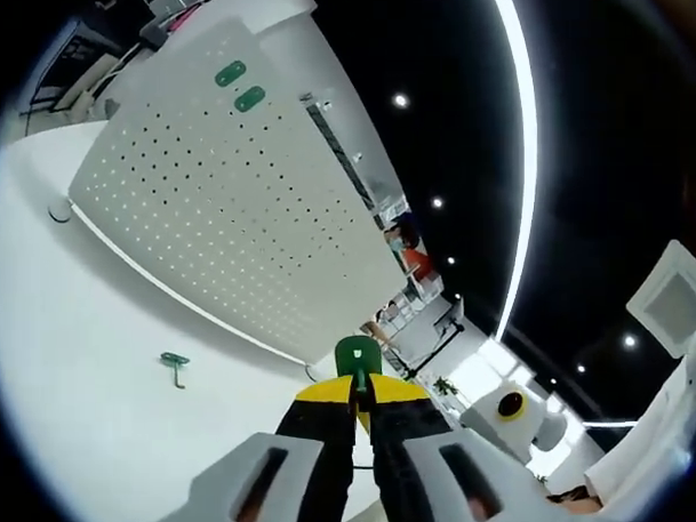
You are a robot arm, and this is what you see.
Work out how far point <234, 169> is from the camera's viewpoint.
Answer:
0.30 m
Compare the depth of the pegboard at <231, 211> and the green hook at <357, 358>. Which is farther?
Answer:
The pegboard
Which is the closer of the two, point <494, 174> or point <476, 96>?
Answer:
Point <476, 96>
